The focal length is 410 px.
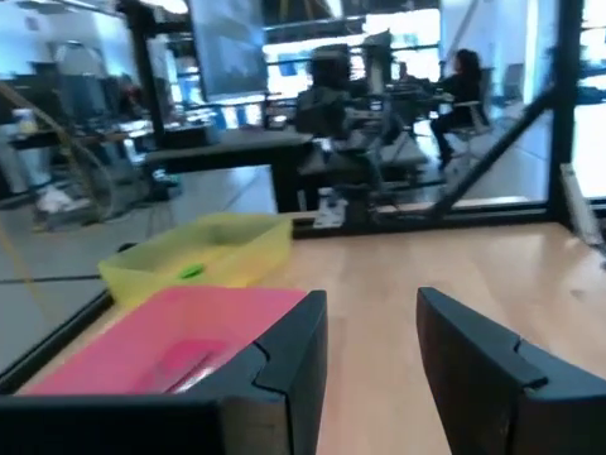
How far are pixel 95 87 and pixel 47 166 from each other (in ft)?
2.942

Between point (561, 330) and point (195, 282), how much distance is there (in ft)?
1.418

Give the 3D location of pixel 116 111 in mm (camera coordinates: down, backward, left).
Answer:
(-1185, -4323, 1902)

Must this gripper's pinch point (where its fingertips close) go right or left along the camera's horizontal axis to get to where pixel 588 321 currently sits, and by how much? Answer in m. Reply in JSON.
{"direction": "right", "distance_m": 0.300}

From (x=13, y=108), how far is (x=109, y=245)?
5.685ft

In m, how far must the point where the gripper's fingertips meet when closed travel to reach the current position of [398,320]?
0.400

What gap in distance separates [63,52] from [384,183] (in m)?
4.747

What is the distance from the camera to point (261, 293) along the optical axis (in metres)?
0.458

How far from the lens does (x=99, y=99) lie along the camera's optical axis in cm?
420.9

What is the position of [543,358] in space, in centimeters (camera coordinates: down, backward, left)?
(2.2, -6.4, -4.0)

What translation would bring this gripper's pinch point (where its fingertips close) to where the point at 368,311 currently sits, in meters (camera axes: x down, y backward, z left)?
(0.086, -0.405, -0.066)

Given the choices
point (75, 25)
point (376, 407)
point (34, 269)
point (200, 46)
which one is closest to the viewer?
point (376, 407)

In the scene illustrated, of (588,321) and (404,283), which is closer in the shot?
(588,321)

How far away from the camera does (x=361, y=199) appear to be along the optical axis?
2.578 feet

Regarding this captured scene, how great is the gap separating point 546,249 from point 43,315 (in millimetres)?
2760

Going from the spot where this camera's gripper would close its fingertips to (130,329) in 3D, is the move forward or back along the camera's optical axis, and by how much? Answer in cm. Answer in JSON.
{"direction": "forward", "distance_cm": 33.3}

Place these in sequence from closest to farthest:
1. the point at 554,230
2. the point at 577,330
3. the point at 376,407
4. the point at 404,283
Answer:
the point at 376,407 < the point at 577,330 < the point at 404,283 < the point at 554,230

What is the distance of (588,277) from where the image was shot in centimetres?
51.5

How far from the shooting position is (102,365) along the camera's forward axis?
15.88 inches

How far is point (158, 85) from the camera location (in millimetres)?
1133

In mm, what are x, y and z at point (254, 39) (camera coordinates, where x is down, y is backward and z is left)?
(-615, -1356, 157)

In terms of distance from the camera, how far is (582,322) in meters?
0.428

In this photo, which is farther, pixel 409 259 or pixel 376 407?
pixel 409 259

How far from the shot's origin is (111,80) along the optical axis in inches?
179.23

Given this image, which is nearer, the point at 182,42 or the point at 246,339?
the point at 246,339

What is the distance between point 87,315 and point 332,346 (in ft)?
1.154

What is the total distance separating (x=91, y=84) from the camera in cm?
414.8
